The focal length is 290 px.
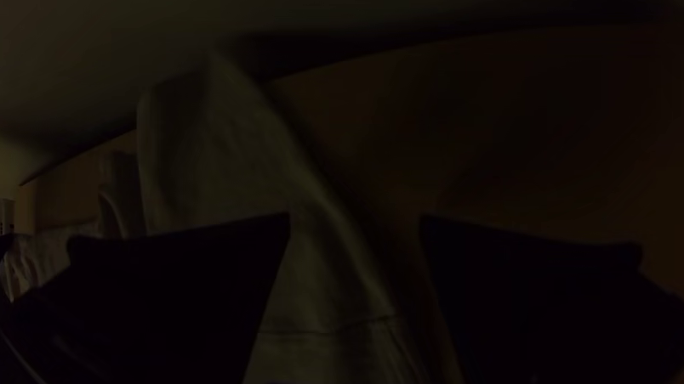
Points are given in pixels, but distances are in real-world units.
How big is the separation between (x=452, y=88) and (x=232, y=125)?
0.387 ft

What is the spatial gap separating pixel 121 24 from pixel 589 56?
26.9 centimetres

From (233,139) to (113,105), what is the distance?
0.504 feet

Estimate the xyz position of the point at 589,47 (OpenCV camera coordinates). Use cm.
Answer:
(13.7, -7.3, 10.1)

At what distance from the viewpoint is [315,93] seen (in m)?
0.142

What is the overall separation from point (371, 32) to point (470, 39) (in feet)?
0.216

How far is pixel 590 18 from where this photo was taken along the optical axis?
13.1cm

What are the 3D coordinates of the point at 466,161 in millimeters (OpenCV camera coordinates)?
(54, -12, 119)

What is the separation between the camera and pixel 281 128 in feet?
0.473

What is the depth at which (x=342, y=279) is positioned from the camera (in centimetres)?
12.8

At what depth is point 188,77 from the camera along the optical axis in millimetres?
167

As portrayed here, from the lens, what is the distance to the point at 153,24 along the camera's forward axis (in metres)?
0.124

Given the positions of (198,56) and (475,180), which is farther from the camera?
(198,56)

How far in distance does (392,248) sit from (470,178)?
0.045 metres

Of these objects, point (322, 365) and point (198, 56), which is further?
point (198, 56)

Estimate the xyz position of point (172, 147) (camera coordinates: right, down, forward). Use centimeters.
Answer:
(-11.0, -2.5, 16.5)

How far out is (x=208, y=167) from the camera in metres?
0.155

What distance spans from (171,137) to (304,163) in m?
0.100

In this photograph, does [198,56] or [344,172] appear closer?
[344,172]

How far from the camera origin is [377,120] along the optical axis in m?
0.132

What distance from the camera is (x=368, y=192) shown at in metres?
0.129
